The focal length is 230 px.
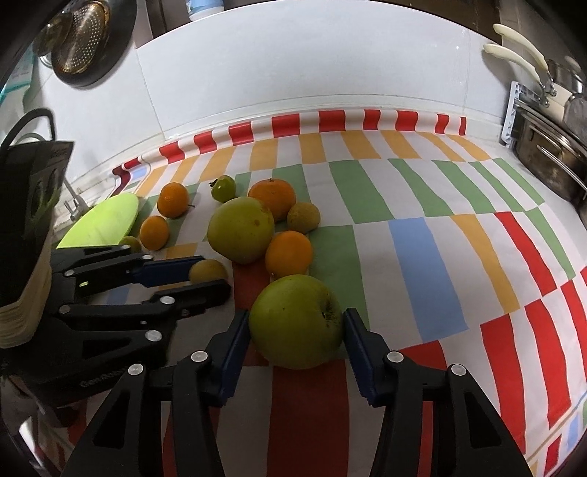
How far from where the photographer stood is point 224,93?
0.288 meters

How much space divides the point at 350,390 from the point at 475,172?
1.034ft

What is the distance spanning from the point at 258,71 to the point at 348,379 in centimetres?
39.7

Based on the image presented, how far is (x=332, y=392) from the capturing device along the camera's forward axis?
4.24 inches

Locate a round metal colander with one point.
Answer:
[82, 35]

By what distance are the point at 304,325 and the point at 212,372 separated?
0.139 ft

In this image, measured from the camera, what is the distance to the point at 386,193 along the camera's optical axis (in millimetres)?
212

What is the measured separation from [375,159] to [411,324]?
21.4 centimetres

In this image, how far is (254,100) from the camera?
1.004 ft

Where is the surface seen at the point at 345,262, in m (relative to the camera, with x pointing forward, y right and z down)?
(0.164, 0.036, 0.007)

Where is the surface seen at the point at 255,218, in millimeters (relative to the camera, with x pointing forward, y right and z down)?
(148, -27, -23)

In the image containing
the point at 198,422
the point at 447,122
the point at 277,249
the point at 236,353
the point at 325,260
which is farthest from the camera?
the point at 447,122

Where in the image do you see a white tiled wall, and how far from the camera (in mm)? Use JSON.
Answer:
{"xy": [294, 59], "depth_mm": 253}

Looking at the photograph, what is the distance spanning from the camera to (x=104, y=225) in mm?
244

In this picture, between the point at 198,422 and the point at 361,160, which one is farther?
the point at 361,160

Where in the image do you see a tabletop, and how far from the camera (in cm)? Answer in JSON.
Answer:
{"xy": [477, 205], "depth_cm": 18.8}

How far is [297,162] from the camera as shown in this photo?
0.890 feet

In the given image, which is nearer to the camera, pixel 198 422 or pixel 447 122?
pixel 198 422

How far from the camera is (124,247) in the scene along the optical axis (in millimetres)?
138

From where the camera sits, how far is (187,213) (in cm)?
23.2
